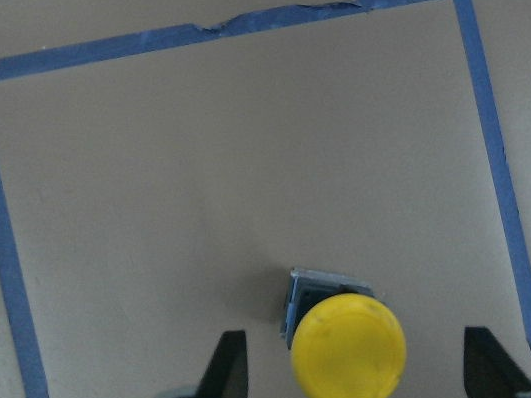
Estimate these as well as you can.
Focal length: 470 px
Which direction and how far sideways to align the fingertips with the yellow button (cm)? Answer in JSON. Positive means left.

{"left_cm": 0.2}

